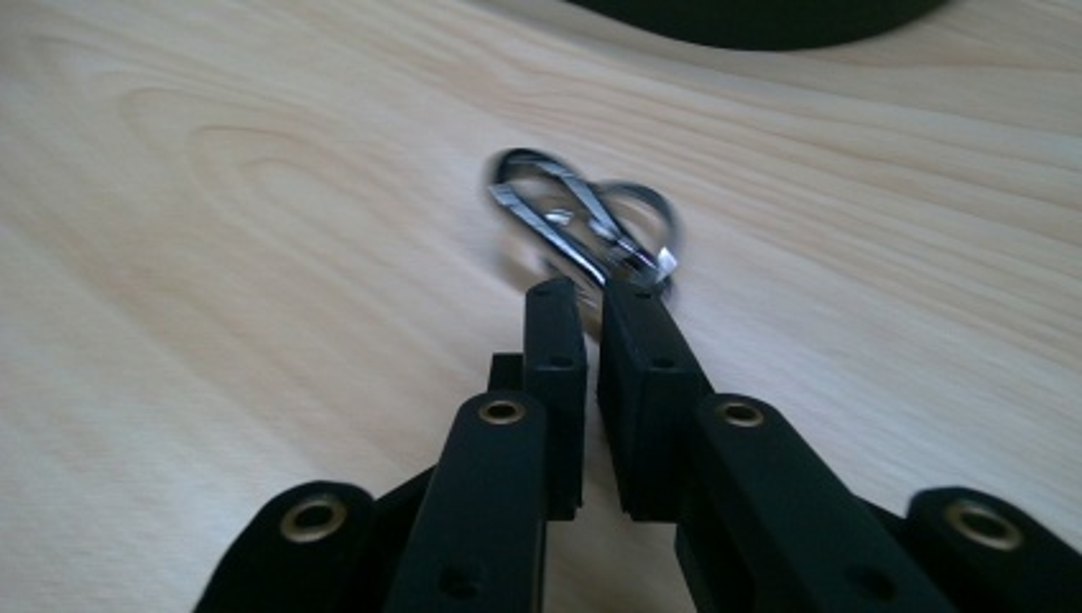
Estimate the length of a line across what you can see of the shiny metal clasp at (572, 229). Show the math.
True size ≈ 4.3 cm
Edge pixels: (499, 206), (678, 264)
Apparent size = √((678 - 499)² + (264 - 206)²) = 188 px
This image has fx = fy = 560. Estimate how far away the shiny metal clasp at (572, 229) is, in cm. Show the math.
Distance from the camera = focal length · true size / apparent size = 560 · 4.3 / 188 = 12.8 cm
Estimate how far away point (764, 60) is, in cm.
14.6
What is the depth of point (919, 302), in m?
0.113
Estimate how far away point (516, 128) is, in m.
0.141
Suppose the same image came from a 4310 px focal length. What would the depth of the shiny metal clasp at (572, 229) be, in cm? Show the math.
Distance from the camera = focal length · true size / apparent size = 4310 · 4.3 / 188 = 98.6 cm
